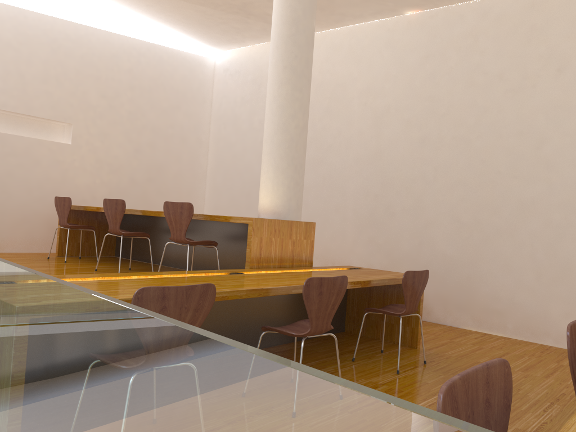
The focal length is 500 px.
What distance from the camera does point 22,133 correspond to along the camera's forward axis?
240 inches

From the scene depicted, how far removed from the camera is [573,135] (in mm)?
4610

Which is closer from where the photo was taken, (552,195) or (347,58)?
(552,195)

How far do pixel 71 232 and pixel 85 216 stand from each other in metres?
0.25

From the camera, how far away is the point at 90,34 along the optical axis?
6.47m

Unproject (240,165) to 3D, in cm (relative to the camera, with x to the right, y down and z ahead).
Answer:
(-72, -76, 752)

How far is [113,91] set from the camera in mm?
6741

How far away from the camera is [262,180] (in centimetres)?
477

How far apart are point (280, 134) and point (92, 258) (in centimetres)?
284

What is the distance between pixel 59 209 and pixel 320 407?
538 cm

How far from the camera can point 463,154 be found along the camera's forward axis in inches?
208

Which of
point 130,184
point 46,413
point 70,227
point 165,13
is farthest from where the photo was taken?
point 130,184

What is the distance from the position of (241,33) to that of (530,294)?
4.99 m

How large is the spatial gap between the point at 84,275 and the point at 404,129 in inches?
164

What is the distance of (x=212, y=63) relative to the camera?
8.01 metres

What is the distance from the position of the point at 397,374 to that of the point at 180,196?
16.8 ft

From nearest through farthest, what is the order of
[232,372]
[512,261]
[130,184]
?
[232,372], [512,261], [130,184]

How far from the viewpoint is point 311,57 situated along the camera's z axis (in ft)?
15.8

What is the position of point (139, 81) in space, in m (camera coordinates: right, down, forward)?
(-2.09, -1.89, 7.03)

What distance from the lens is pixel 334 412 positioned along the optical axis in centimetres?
62

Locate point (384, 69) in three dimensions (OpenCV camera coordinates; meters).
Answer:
(1.16, -1.75, 5.97)

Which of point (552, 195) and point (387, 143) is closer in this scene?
point (552, 195)

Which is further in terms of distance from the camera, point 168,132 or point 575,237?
point 168,132
